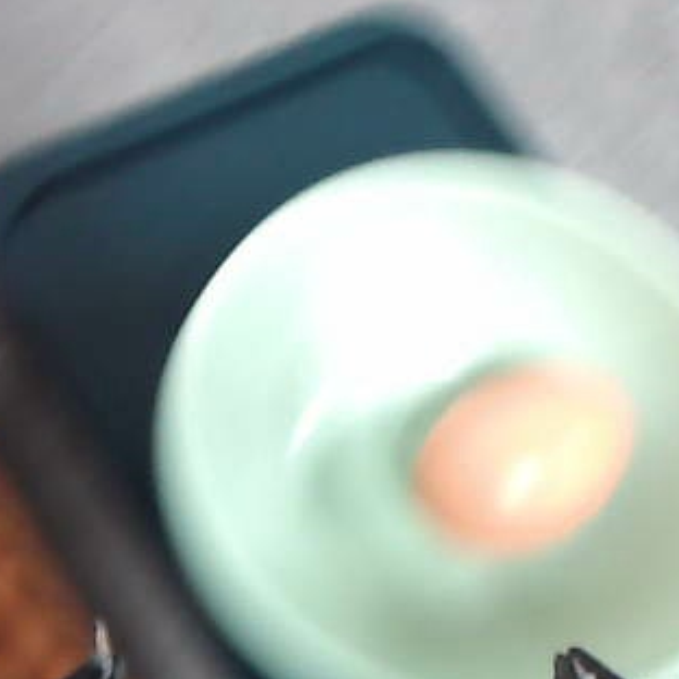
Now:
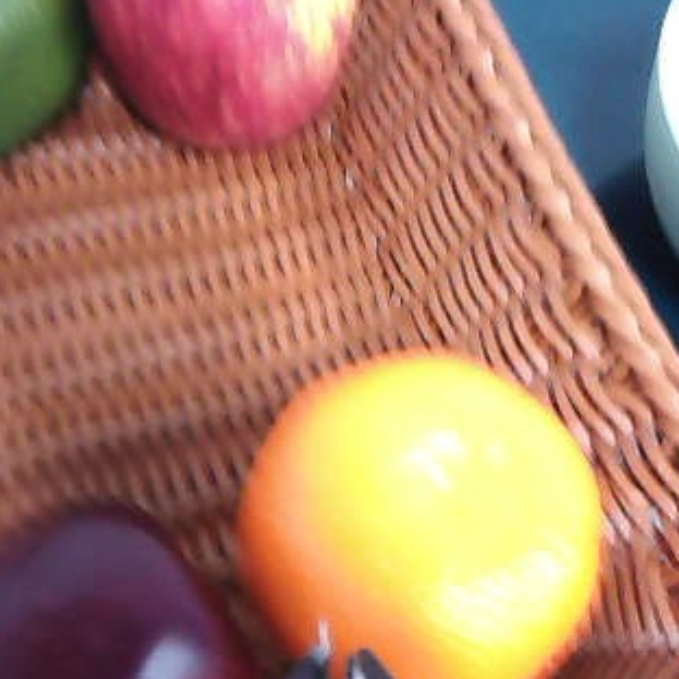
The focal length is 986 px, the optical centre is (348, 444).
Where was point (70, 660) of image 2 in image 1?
out of view
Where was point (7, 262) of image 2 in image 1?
out of view
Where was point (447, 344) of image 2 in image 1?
out of view
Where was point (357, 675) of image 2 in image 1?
on the gripper
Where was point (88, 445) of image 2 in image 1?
out of view
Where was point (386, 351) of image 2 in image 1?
out of view
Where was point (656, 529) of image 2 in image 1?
out of view
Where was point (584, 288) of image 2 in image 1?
out of view
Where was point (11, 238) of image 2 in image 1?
out of view
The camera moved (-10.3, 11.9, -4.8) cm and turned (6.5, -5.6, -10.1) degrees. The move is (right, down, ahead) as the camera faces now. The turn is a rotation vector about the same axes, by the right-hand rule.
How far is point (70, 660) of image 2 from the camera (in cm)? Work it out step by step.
Same point in image 1: out of view, so can't triangulate
Estimated depth: about 17.3 cm
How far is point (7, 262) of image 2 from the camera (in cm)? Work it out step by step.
Same point in image 1: out of view, so can't triangulate
Estimated depth: about 27.2 cm
